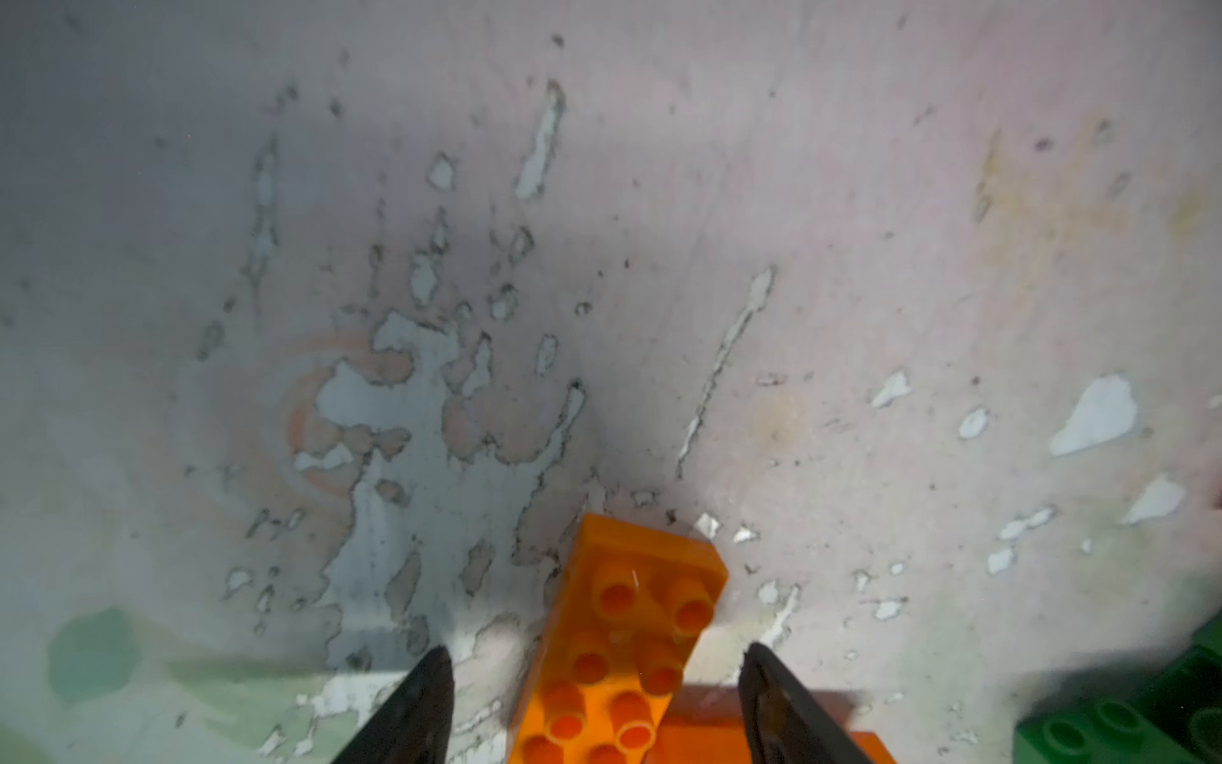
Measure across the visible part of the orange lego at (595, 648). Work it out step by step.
True size ≈ 3.1 cm
Edge pixels: (544, 631), (681, 678)
Size in the image = √((681 − 544)² + (678 − 631)²) = 145 px
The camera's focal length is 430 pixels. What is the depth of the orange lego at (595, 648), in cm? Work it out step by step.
Distance from the camera = focal length × true size / size in the image = 430 × 3.1 / 145 = 9.2 cm
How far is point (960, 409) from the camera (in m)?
0.09
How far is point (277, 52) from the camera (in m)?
0.06
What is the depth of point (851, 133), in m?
0.07
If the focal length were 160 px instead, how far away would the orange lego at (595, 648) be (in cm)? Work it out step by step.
Distance from the camera = focal length × true size / size in the image = 160 × 3.1 / 145 = 3.4 cm
